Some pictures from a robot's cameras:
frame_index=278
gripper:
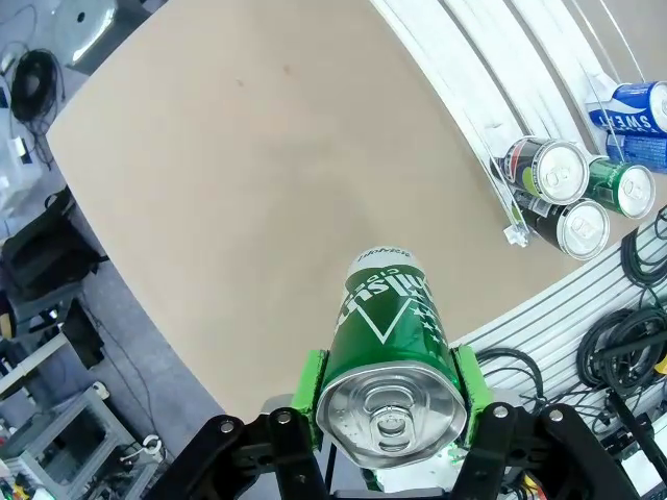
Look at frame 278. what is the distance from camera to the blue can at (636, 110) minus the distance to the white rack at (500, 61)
-9.3 centimetres

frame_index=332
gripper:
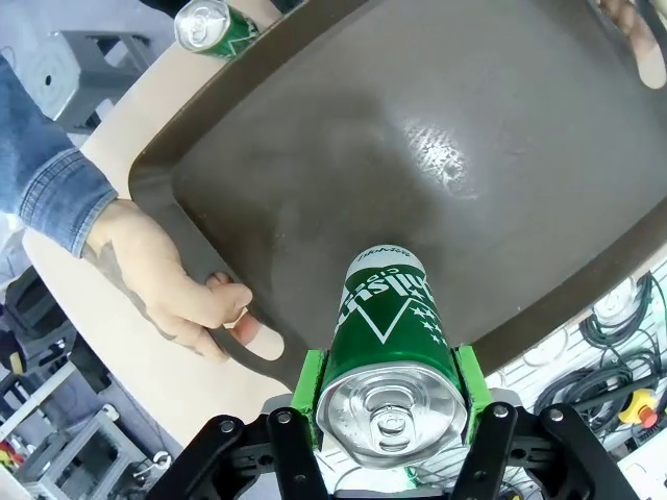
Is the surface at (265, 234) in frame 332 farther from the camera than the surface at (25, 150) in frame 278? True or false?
False

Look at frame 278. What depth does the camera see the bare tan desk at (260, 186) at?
44.8 centimetres

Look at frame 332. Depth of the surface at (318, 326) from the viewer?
29.6 centimetres

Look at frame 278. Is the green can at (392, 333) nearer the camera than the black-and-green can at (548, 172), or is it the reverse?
The green can

